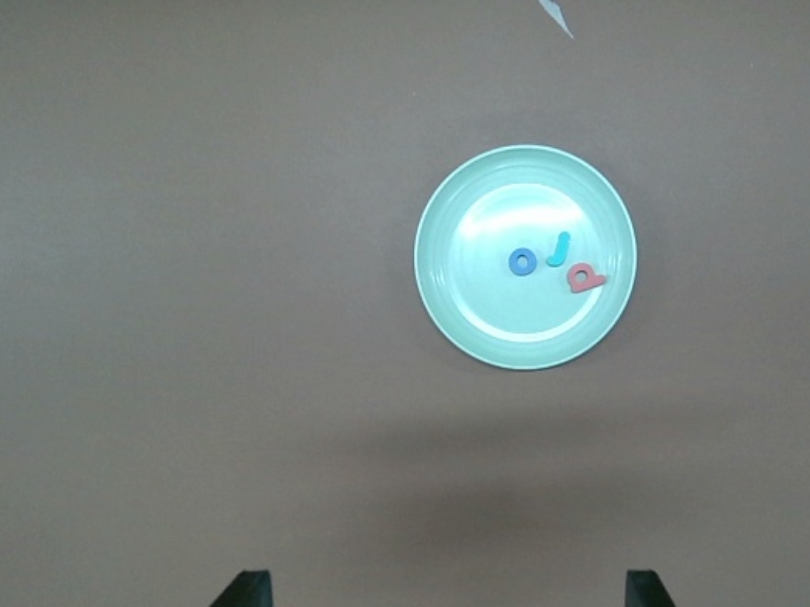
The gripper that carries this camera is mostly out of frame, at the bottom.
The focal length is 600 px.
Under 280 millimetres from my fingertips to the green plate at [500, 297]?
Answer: Nope.
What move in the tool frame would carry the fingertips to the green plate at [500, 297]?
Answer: Right by 20 millimetres, up by 83 millimetres and forward by 401 millimetres.
